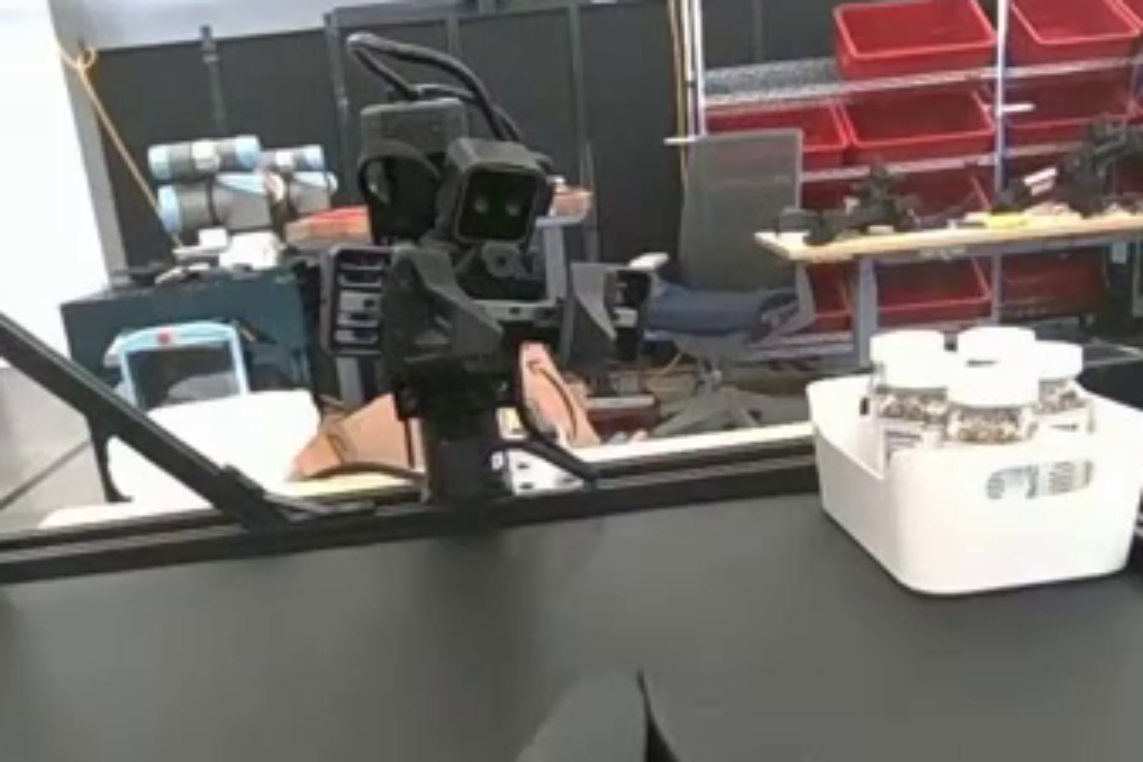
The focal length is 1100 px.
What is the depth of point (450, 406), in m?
0.75
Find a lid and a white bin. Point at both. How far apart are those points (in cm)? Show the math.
Lid: at (999, 382), depth ≈ 57.0 cm
White bin: at (986, 517), depth ≈ 56.3 cm
Difference in the image plane ≈ 7.1 cm
Depth difference = 57.0 - 56.3 = 0.7 cm
Straight-line distance = √(difference in the image plane² + depth difference²) = √(7.1² + 0.7²) = 7.1 cm
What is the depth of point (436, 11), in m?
4.17
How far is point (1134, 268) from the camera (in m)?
4.15
